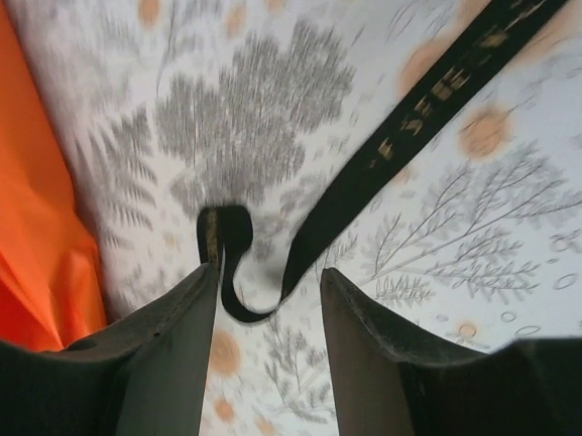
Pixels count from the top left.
Question: The gripper must shift which way to line up with the narrow black woven ribbon at (x=522, y=7), left or right? Return JSON.
Answer: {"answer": "right"}

Question: How much more must the gripper move forward for its fingers to be level with the narrow black woven ribbon at (x=522, y=7)? Use cm. Return JSON.
Answer: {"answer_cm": 10.4}

